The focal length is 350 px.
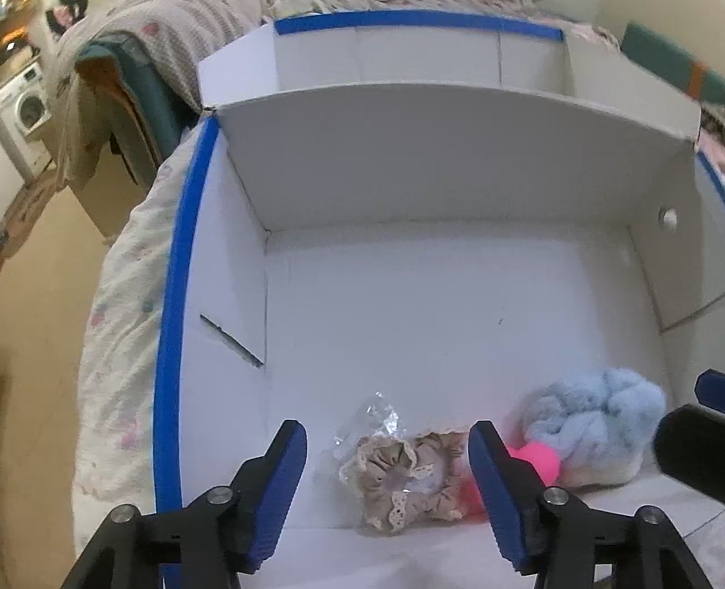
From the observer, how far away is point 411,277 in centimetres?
24.8

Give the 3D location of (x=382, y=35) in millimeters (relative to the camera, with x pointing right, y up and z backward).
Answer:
(15, 289, -312)

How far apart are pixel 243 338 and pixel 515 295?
0.612ft

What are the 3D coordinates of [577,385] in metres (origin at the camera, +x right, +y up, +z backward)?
(0.126, -0.051, -0.173)

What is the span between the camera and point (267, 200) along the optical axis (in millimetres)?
235

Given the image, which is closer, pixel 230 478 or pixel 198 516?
pixel 198 516

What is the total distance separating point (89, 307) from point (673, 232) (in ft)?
4.40

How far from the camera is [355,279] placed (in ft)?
0.82

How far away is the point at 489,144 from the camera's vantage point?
0.644 ft

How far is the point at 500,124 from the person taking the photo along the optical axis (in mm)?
181

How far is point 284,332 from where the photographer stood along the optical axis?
0.778 feet

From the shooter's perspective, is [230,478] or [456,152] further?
[456,152]

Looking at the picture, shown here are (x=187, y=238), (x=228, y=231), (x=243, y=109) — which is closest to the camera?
(x=187, y=238)

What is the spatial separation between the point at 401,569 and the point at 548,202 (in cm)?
26.4

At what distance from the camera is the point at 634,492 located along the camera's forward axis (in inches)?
5.54

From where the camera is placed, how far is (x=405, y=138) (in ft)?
0.64

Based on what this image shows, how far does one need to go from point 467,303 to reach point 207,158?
18.7cm
